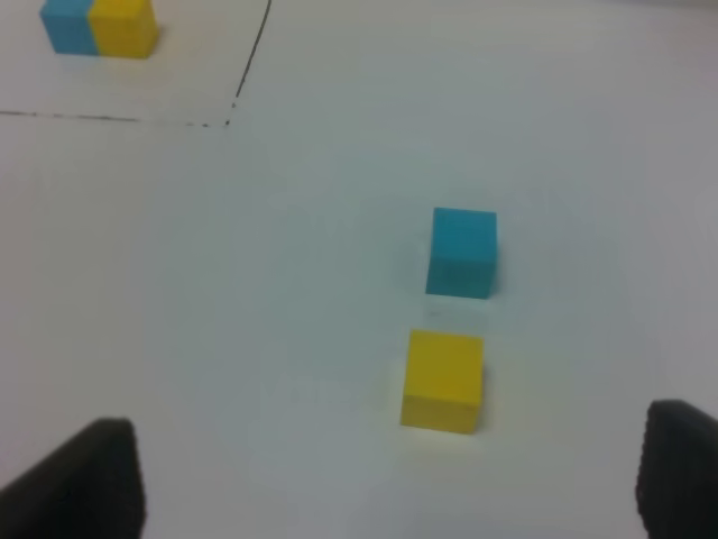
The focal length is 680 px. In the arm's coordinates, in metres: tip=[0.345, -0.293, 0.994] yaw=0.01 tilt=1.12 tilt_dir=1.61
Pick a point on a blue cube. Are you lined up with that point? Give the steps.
Blue cube: at (460, 253)
Where the gripper would land if it went straight down: below the picture
Gap right in the picture ≈ 0.055 m
Gap up in the picture ≈ 0.216 m
Picture right, in the arm's axes = (cos(yaw), sin(yaw)) = (cos(0.01), sin(0.01)) = (1.000, 0.010)
Picture up, in the arm's axes = (-sin(yaw), cos(yaw)) = (-0.010, 1.000)
Move = gap right · picture right + gap up · picture up = 0.055 · (1.000, 0.010) + 0.216 · (-0.010, 1.000) = (0.053, 0.217) m
Goal = tip + move = (0.345, -0.293) + (0.053, 0.217) = (0.398, -0.076) m
Length of the move = √(0.053² + 0.217²) = 0.223 m
Lined up (within 0.02 m)? 0.223 ≥ 0.02, so no
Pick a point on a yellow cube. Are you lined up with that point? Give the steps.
Yellow cube: at (443, 381)
Where the gripper would land if it went straight down: below the picture
Gap right in the picture ≈ 0.036 m
Gap up in the picture ≈ 0.133 m
Picture right, in the arm's axes = (cos(yaw), sin(yaw)) = (cos(0.01), sin(0.01)) = (1.000, 0.010)
Picture up, in the arm's axes = (-sin(yaw), cos(yaw)) = (-0.010, 1.000)
Move = gap right · picture right + gap up · picture up = 0.036 · (1.000, 0.010) + 0.133 · (-0.010, 1.000) = (0.035, 0.133) m
Goal = tip + move = (0.345, -0.293) + (0.035, 0.133) = (0.380, -0.160) m
Length of the move = √(0.035² + 0.133²) = 0.138 m
Lined up (within 0.02 m)? 0.138 ≥ 0.02, so no
